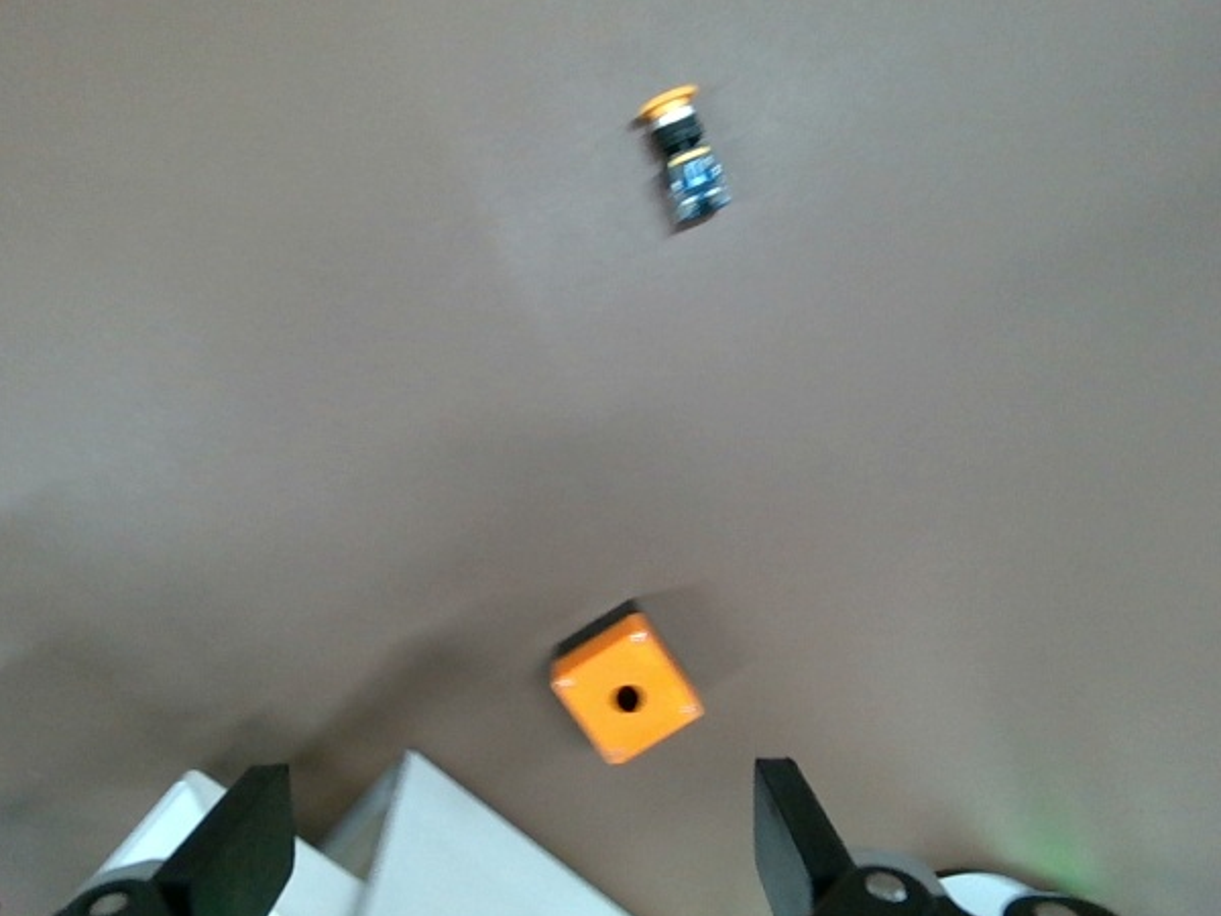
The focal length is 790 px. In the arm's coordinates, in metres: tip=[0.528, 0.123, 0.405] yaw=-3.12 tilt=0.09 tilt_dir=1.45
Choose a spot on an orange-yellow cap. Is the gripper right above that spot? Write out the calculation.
Orange-yellow cap: at (684, 157)
Going straight down, the gripper lands at: (561, 454)
Error right in the image ~ 0.081 m
Error up in the image ~ 0.191 m
Image right, in the arm's axes = (cos(yaw), sin(yaw)) = (cos(-3.12), sin(-3.12)) = (-1.000, -0.022)
Image up, in the arm's axes = (-sin(yaw), cos(yaw)) = (0.022, -1.000)
Move = error right * image right + error up * image up = 0.081 * (-1.000, -0.022) + 0.191 * (0.022, -1.000) = (-0.077, -0.193) m
New position = tip + move = (0.528, 0.123) + (-0.077, -0.193) = (0.451, -0.070) m
Length of the move = sqrt((-0.077)**2 + (-0.193)**2) = 0.208 m
Lined up (within 0.02 m)? 0.208 >= 0.02, so no
